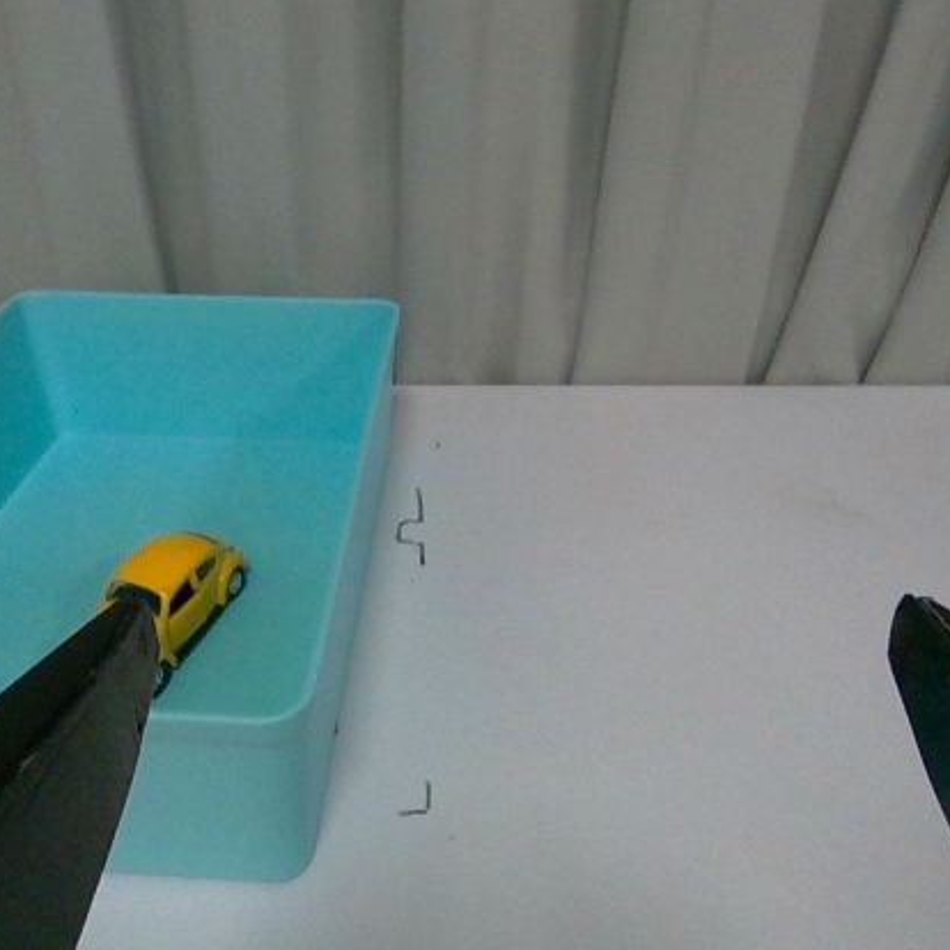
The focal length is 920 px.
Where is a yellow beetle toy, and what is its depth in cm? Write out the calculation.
Location: (177, 586)
Endpoints: (129, 557), (209, 622)
Size in the image = sqrt((209 - 129)^2 + (622 - 557)^2) = 103 px
Actual size: about 4.9 cm
Distance from the camera = focal length * actual size / size in the image = 920 * 4.9 / 103 = 43.8 cm
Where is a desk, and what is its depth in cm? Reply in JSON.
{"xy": [726, 586], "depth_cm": 48.7}
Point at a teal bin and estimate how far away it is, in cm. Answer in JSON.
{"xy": [349, 538], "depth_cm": 37.1}
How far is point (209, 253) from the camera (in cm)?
56.5
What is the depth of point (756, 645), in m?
0.448
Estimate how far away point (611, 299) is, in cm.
57.4
